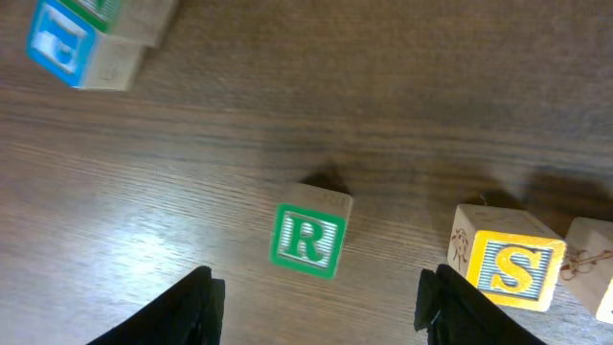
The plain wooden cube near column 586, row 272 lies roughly 115 mm from the fingertips.
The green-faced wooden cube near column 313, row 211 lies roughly 39 mm from the fingertips.
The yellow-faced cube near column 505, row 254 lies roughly 79 mm from the fingertips.
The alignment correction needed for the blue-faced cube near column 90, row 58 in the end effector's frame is 94 mm to the left and 60 mm up.
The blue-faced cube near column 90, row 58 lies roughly 132 mm from the fingertips.
